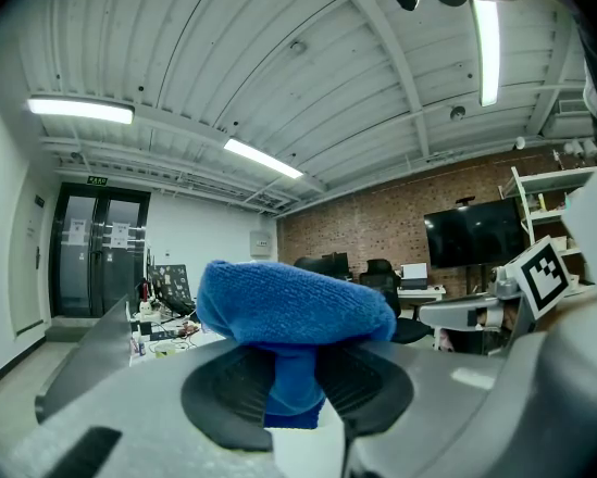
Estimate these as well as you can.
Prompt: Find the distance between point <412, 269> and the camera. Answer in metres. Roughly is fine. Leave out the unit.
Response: 2.0

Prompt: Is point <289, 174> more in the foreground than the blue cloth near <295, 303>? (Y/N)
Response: N

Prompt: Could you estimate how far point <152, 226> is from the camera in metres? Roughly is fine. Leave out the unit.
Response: 2.4

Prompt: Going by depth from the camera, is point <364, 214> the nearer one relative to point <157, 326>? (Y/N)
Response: N

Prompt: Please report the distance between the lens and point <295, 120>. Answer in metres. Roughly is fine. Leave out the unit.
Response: 1.8

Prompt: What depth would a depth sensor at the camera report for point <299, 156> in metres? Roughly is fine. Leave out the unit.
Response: 2.6

